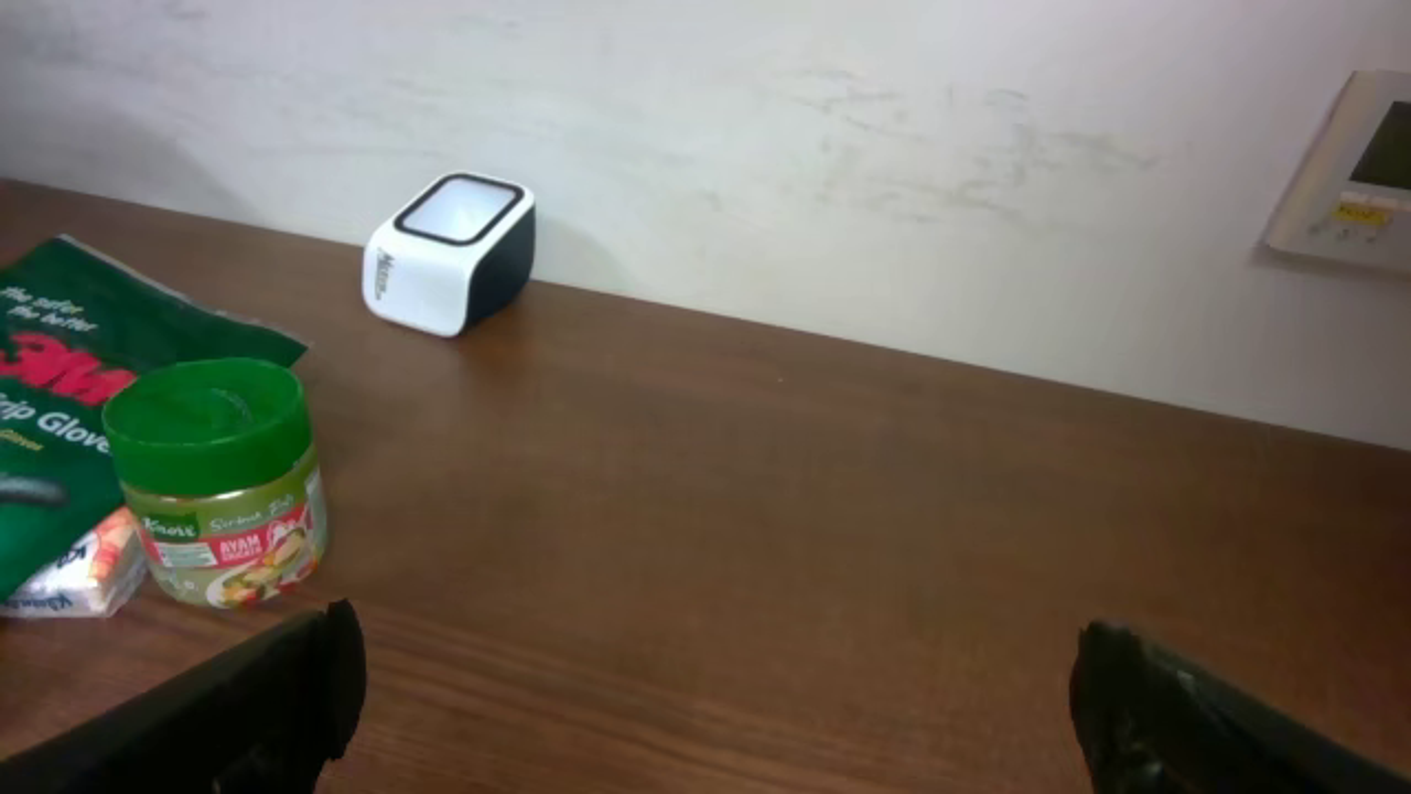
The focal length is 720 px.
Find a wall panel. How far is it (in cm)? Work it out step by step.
Location: (1350, 166)
Opposite edges: (1336, 98), (1336, 261)
Size in the image = 261 - 98 = 163 px
Physical size ≈ 11.9 cm
Distance = focal length * physical size / size in the image = 720 * 11.9 / 163 = 52.6 cm
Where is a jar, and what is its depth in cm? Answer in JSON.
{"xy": [214, 481], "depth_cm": 26.2}
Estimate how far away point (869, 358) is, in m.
0.605
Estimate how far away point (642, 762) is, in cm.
26.2
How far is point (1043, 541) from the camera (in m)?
0.418
